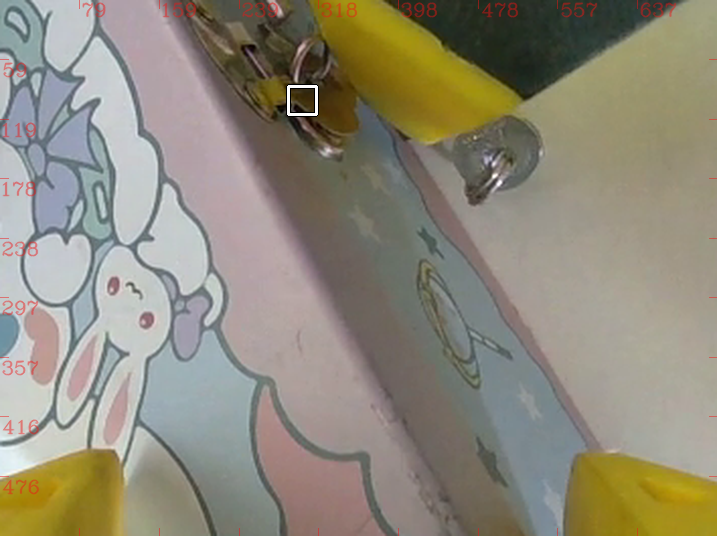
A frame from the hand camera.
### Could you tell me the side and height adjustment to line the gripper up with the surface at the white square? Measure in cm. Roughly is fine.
1 to the left, 4 up

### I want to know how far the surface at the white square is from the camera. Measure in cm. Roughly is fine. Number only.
11

